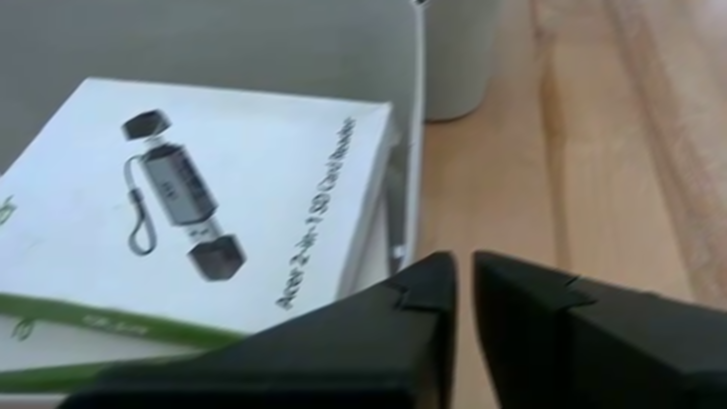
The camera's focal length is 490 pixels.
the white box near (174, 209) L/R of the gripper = left
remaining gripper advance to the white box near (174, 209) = 4.0cm
